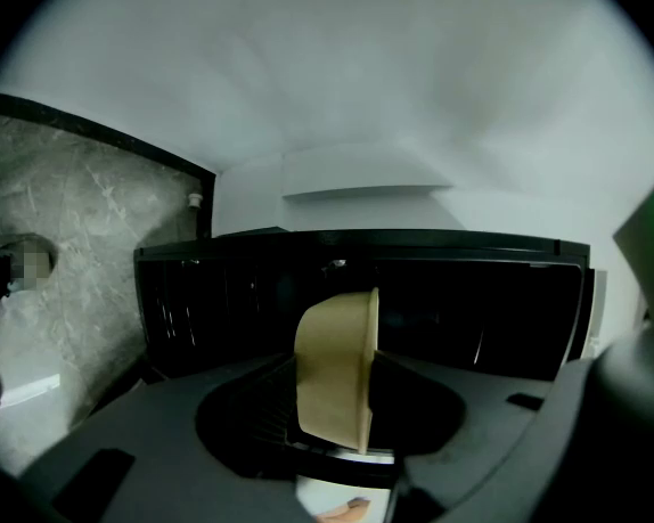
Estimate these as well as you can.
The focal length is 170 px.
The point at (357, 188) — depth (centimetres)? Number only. 47.3
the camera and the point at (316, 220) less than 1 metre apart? yes
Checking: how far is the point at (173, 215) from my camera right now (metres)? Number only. 0.498
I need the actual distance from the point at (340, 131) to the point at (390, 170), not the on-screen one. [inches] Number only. 7.1
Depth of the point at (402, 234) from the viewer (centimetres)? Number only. 17.5
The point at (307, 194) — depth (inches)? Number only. 20.2
